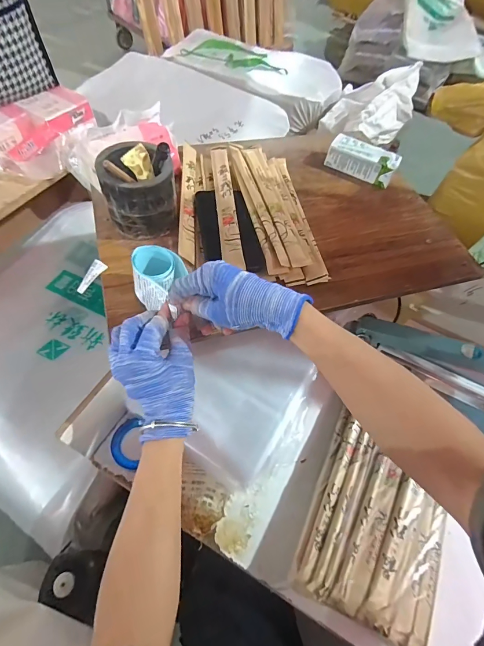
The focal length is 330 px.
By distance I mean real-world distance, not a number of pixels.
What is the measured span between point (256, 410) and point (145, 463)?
0.176 m

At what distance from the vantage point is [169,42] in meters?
2.091

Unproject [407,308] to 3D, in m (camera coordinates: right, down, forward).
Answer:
(0.303, -0.027, 0.607)

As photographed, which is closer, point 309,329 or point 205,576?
point 309,329

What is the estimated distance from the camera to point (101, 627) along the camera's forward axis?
27.1 centimetres

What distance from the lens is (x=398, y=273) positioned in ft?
1.613

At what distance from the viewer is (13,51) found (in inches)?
30.72

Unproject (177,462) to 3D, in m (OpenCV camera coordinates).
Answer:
(-0.066, 0.141, 0.338)

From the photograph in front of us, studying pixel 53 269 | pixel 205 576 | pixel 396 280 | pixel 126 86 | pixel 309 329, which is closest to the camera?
pixel 309 329

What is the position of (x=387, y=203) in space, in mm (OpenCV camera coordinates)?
(258, -213, 591)

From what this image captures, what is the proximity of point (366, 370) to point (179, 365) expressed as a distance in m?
0.177

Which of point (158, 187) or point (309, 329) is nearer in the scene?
point (309, 329)

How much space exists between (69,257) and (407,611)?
90.2cm

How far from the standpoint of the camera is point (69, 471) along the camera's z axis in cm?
56.7

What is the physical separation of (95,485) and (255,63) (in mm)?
1831

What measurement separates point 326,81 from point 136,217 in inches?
61.04

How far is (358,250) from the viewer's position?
1.666ft

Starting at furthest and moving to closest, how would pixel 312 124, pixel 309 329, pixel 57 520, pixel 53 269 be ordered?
pixel 312 124
pixel 53 269
pixel 57 520
pixel 309 329

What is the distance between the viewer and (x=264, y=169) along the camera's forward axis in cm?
56.4

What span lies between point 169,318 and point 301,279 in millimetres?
196

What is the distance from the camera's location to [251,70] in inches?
60.93

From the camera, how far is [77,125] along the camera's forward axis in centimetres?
85.6

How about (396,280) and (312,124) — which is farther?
(312,124)
